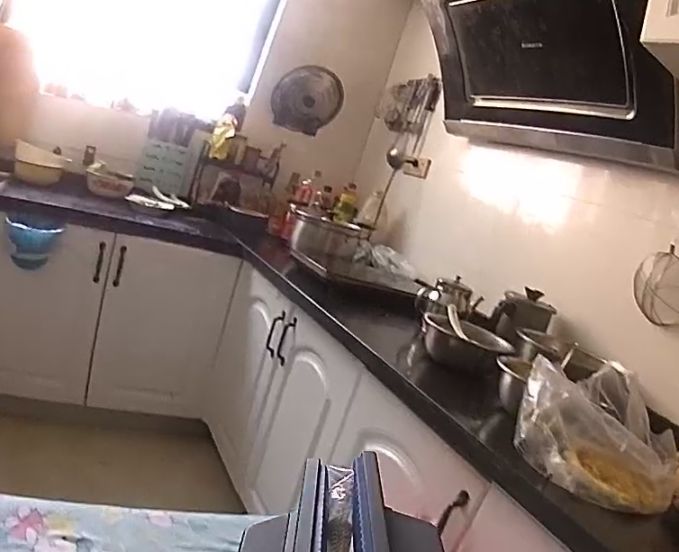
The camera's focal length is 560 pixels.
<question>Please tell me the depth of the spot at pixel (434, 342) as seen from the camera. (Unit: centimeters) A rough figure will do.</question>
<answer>Roughly 103 centimeters.</answer>
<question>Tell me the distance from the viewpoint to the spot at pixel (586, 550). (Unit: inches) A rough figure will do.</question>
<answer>About 21 inches from the camera.</answer>
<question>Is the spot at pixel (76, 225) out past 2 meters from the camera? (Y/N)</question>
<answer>N</answer>
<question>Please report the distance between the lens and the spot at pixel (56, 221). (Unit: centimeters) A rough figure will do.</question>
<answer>Somewhere near 147 centimeters.</answer>
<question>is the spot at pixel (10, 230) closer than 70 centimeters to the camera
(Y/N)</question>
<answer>N</answer>
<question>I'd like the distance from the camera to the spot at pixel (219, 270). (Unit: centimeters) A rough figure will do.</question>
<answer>173 centimeters, roughly.</answer>
